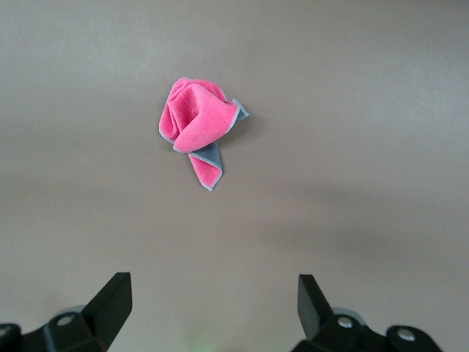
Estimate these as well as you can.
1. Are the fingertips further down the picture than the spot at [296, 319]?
No.
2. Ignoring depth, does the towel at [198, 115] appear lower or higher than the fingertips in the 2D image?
Higher.
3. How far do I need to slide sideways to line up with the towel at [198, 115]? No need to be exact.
Left 5cm.
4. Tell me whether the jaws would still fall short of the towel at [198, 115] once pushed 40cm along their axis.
No.
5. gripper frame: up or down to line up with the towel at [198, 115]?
Up.
